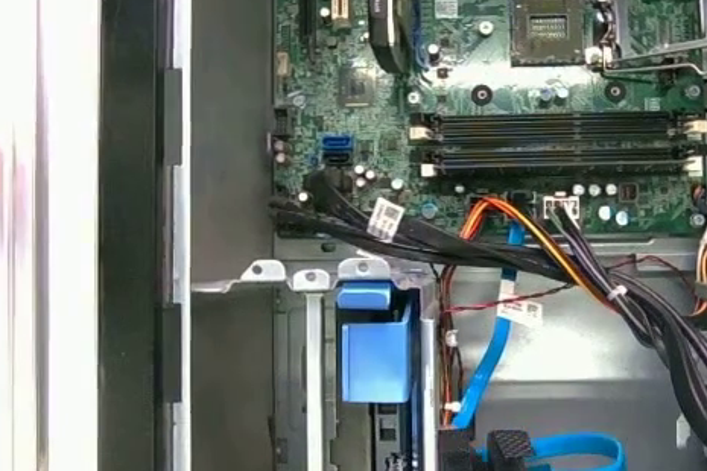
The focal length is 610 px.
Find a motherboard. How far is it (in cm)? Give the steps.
Pixel: (456, 44)
Edge pixels: (277, 44), (672, 44)
Size in the image = 672 - 277 = 395 px
Actual size: about 22.1 cm
Depth = focal length * actual size / size in the image = 610 * 22.1 / 395 = 34.1 cm
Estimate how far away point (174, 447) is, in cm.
19.0
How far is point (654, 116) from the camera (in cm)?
32.9
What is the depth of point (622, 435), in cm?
34.8
